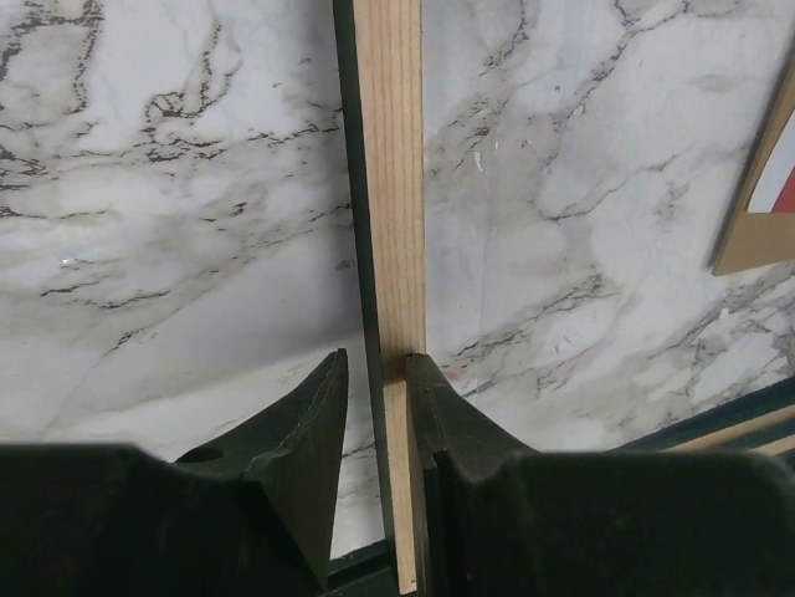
Fingertips to the brown backing board at pixel (758, 239), what's the distance (meters)?
~0.173 metres
